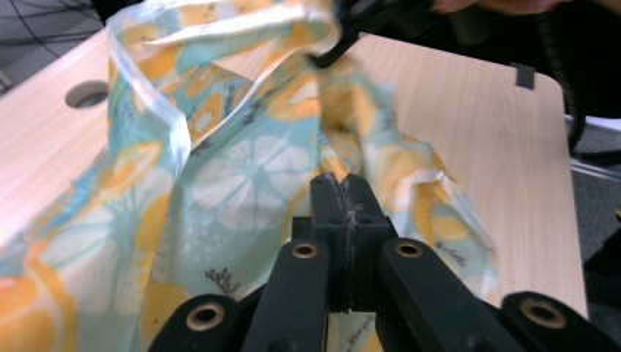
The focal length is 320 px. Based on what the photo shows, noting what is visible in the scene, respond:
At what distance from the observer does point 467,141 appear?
340mm

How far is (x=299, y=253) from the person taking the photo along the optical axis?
7.4 cm

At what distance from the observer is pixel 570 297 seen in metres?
0.24

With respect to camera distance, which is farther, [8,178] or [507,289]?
[8,178]

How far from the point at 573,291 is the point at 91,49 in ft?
1.93

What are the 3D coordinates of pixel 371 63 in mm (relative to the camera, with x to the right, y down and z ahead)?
(79, -147, 415)

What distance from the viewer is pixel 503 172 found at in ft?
1.04

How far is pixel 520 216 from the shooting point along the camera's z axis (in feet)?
0.94

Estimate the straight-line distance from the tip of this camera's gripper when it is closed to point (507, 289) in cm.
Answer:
21.2

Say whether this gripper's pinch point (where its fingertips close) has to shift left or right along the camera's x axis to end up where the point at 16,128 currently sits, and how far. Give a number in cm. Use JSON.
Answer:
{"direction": "left", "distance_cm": 32.2}

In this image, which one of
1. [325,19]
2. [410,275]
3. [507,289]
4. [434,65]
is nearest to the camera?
[410,275]

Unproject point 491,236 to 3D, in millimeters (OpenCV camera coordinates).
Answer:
(156, 52, 273)

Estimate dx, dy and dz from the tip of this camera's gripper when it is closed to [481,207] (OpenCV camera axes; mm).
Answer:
(147, 21, 177)

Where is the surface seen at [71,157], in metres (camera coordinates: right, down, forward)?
(-0.238, -0.018, 0.313)

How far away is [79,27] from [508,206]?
1815 millimetres

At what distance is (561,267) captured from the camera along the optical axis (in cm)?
25.9

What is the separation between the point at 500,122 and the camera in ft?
1.18

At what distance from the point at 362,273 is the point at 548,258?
262mm

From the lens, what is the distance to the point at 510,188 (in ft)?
1.00

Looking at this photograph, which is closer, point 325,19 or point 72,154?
point 325,19

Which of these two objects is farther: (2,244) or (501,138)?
(501,138)

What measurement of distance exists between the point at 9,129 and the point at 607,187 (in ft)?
5.26

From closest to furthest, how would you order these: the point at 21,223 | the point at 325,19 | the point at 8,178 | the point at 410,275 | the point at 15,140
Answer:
the point at 410,275 < the point at 325,19 < the point at 21,223 < the point at 8,178 < the point at 15,140

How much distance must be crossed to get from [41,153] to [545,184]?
0.50 metres

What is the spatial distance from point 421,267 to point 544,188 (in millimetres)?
315

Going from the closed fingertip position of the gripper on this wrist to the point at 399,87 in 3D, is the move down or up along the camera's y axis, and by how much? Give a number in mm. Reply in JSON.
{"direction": "up", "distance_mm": 116}

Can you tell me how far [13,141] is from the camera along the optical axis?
324 mm
